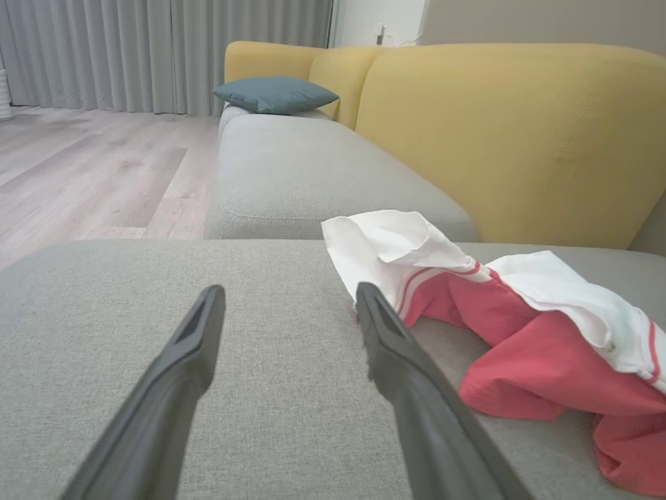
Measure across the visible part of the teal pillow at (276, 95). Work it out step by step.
Real size ≈ 62.7 cm
Edges: (215, 95), (337, 95)
Size in the image = 337 − 215 = 122 px
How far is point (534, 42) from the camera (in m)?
0.977
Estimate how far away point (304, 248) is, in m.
0.445
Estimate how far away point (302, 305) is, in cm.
33.0
